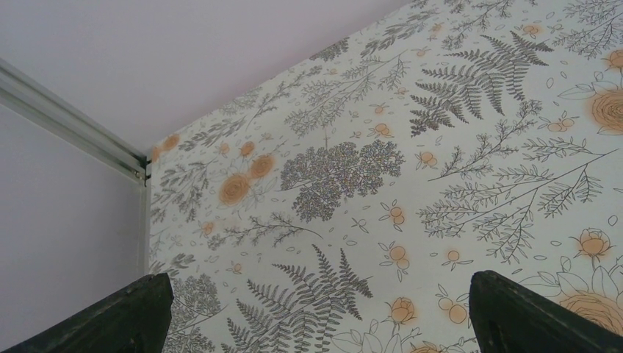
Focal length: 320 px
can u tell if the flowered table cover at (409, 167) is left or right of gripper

right

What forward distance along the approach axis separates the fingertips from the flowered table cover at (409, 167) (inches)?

8.0 in

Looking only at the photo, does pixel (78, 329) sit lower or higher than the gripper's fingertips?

lower

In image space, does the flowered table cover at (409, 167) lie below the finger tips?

no

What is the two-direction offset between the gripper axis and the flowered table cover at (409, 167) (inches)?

right: 3.4 in, then down: 1.8 in

